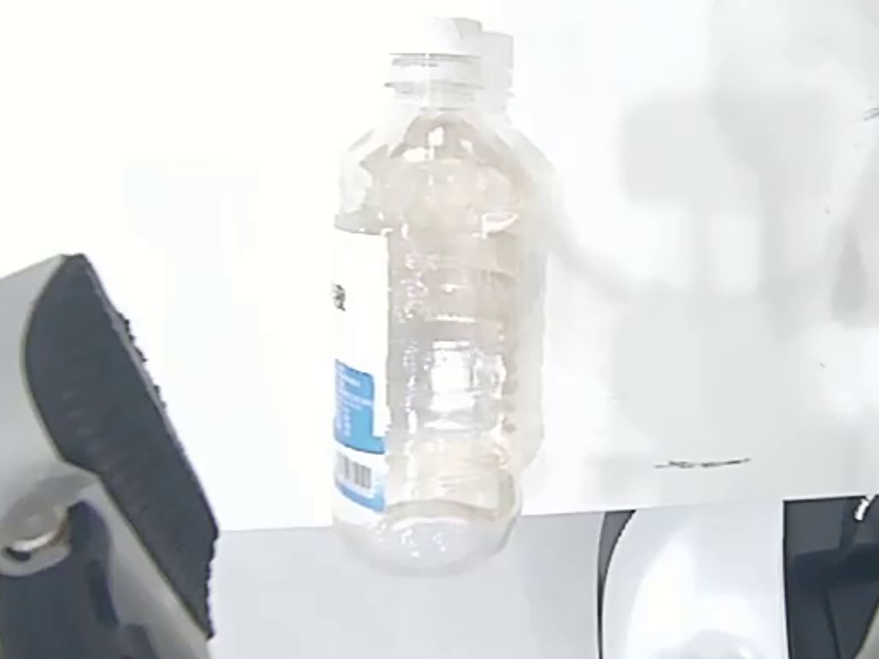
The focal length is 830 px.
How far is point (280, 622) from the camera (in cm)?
105.5
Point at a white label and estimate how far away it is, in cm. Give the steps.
Pixel: (359, 254)
Endpoints: (361, 232), (361, 508)
Size in pixels = 508 − 232 = 276 px
Actual size ≈ 9.0 cm
Depth = focal length × actual size ÷ size in pixels = 830 × 9.0 ÷ 276 = 27.1 cm
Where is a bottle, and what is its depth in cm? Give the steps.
Pixel: (435, 235)
Endpoints: (437, 19), (437, 572)
Size in pixels = 572 − 19 = 553 px
Actual size ≈ 19.0 cm
Depth = focal length × actual size ÷ size in pixels = 830 × 19.0 ÷ 553 = 28.5 cm
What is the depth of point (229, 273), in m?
0.315
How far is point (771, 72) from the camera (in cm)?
28.7
